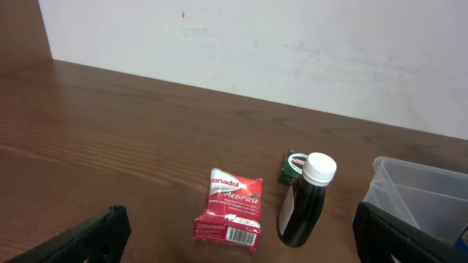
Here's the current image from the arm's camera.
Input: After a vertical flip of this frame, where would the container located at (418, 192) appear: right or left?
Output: right
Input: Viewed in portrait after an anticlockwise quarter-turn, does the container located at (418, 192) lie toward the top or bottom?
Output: top
